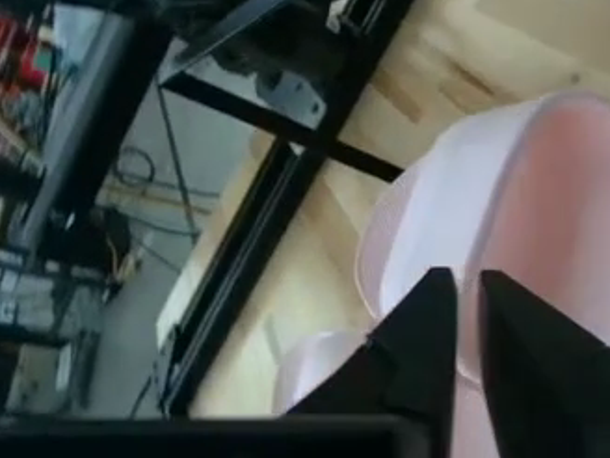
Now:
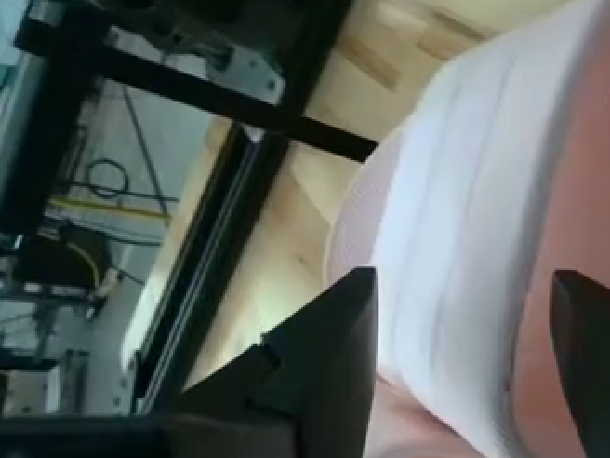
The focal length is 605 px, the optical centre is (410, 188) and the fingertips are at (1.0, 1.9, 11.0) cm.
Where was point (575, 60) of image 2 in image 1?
[522, 144]
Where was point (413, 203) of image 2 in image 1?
[418, 223]
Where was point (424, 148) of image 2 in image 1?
[431, 184]
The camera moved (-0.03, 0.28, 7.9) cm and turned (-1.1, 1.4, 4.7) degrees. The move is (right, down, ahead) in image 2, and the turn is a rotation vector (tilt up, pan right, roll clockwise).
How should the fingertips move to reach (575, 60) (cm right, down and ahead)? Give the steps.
Same point in image 1: (522, 144)
Lens distortion: small
Corrected for the turn = (522, 144) rotated by (1.1, -1.4, -4.7) degrees = (503, 124)
Parallax in x = 503 − 575 = -72 px
Pixels from centre = 503 − 410 = 93 px
Depth = (focal length × move right − pixels from centre × move ahead) / parallax = (605 × (-0.03) − 93 × 7.9) / (-72) = (-18.15 − 734.7) / (-72) = -752.85 / (-72) = 10.5 cm
Right of the camera = (x − centre x) × depth / focal length = (575 − 410) × 10.5 / 605 = 2.9 cm
Down from the camera = (y − centre y) × depth / focal length = (60 − 188) × 10.5 / 605 = -2.2 cm
Offset = (right, down, depth) − fingertips = (2.9, -2.2, 10.5) − (1.0, 1.9, 11.0) = (1.9, -4.1, -0.5) cm
Would the fingertips close on that exact spot? no
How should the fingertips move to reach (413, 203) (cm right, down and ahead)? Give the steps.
Same point in image 1: (418, 223)
Lens distortion: small
Corrected for the turn = (418, 223) rotated by (1.1, -1.4, -4.7) degrees = (406, 211)
Parallax in y = 211 − 203 = 8 px, too small to triangulate
Depth ≈ 13.6 cm
Right of the camera = (x − centre x) × depth / focal length = (413 − 410) × 13.6 / 605 = 0.1 cm
Down from the camera = (y − centre y) × depth / focal length = (203 − 188) × 13.6 / 605 = 0.3 cm
Offset = (right, down, depth) − fingertips = (0.1, 0.3, 13.6) − (1.0, 1.9, 11.0) = (-0.9, -1.6, 2.6) cm
Would the fingertips close on that exact spot? no
